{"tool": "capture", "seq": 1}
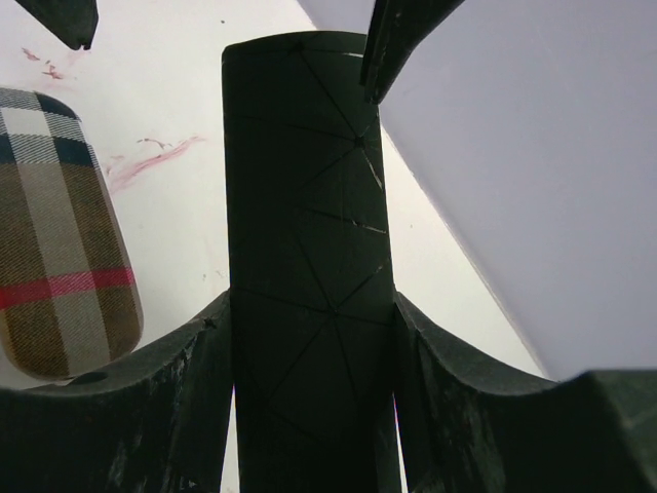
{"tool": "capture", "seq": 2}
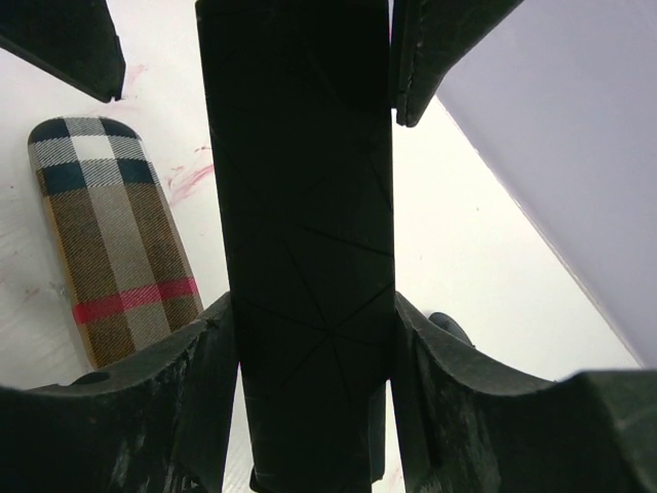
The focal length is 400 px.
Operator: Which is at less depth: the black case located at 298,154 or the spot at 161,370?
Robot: It's the spot at 161,370.
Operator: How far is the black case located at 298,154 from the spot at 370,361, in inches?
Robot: Close to 2.5 inches.
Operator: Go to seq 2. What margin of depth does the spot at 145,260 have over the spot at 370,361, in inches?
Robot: About 3.6 inches further away.
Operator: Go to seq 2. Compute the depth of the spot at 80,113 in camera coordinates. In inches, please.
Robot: Its depth is about 10.4 inches.
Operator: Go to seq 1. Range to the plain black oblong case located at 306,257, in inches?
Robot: 4.8 inches, roughly.
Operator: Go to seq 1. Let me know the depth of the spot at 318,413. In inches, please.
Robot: The camera is 4.5 inches from the spot at 318,413.
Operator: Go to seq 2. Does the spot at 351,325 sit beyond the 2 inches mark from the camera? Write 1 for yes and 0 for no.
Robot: 1
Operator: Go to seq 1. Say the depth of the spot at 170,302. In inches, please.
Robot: It's roughly 10.3 inches from the lens.
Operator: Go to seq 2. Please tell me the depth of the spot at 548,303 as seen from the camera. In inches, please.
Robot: Somewhere near 21.5 inches.
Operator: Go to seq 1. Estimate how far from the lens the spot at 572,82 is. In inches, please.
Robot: Around 20.2 inches.
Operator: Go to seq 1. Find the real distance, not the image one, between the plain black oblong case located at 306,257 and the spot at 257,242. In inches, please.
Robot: approx 0.7 inches
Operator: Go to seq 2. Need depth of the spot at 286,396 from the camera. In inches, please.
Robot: 5.0 inches from the camera.
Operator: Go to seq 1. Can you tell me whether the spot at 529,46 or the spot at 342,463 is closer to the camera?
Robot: Closer: the spot at 342,463
